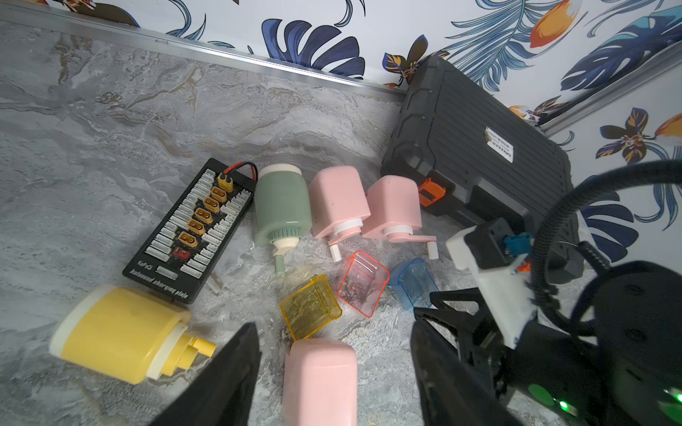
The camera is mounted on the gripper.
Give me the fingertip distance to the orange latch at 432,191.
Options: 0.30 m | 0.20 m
0.30 m
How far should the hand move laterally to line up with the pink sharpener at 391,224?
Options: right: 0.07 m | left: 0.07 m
right: 0.07 m
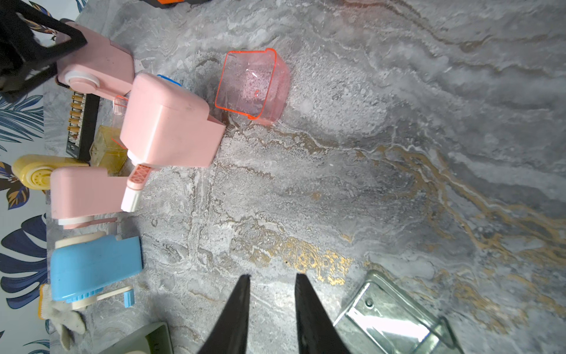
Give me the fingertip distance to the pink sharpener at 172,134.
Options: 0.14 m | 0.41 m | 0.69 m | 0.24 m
0.14 m
